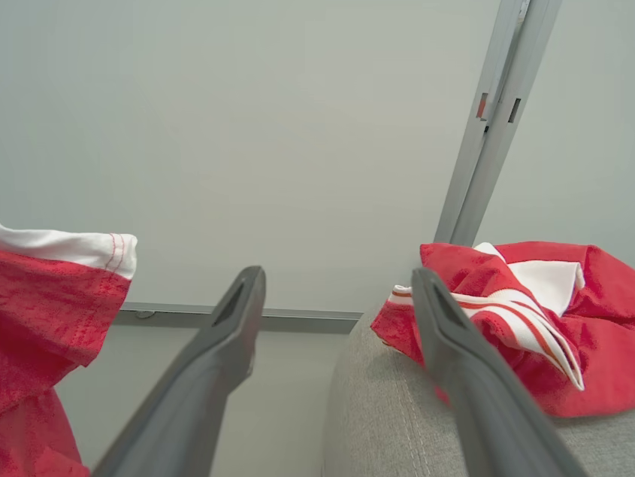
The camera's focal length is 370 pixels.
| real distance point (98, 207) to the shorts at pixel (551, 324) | 26.6 in |
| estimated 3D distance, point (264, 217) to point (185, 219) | 5.4 in |
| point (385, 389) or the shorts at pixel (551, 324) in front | the shorts at pixel (551, 324) |
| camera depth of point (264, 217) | 25.8 in |
